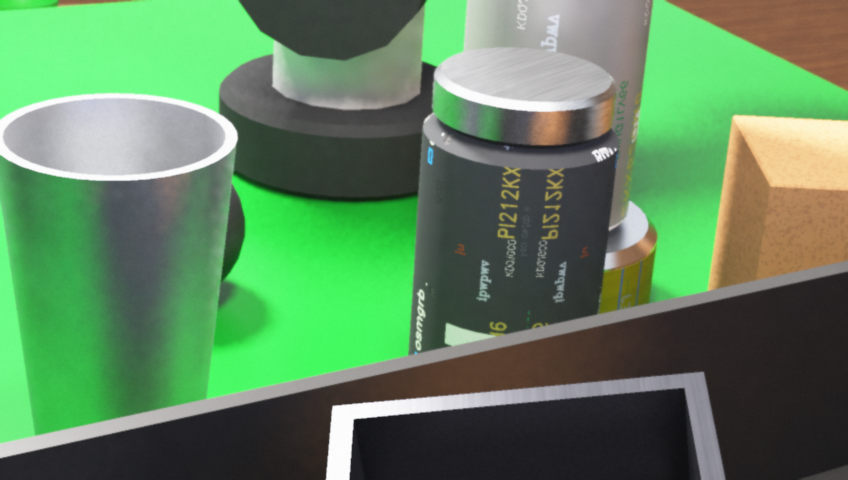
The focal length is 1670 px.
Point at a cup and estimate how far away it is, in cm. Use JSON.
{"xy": [115, 251], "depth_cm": 44.8}
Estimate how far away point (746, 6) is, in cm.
361.3
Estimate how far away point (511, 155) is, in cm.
51.0
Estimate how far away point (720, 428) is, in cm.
50.0
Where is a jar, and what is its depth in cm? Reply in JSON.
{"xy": [512, 195], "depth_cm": 51.2}
